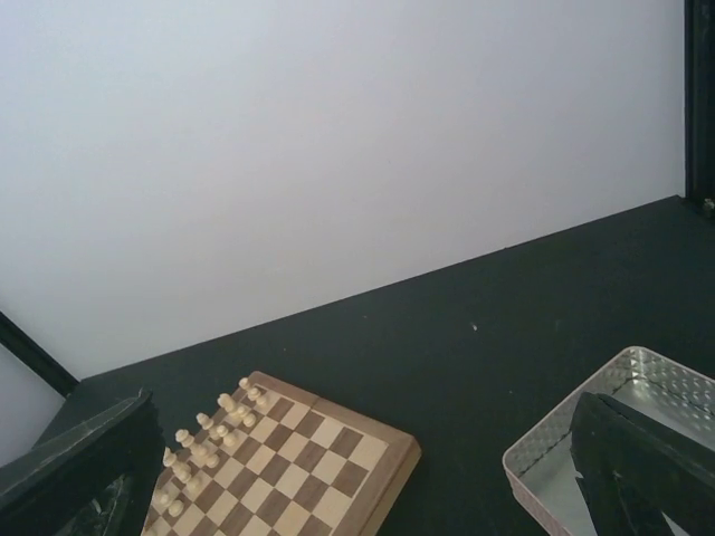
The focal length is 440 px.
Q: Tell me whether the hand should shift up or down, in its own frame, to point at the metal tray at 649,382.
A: down
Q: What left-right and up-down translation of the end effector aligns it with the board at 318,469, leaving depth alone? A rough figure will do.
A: 0.04m to the left, then 0.32m down
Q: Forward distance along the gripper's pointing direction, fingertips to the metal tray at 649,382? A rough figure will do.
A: around 0.24m
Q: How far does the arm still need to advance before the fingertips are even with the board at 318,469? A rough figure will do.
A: around 0.25m
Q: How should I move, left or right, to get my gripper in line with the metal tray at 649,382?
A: right
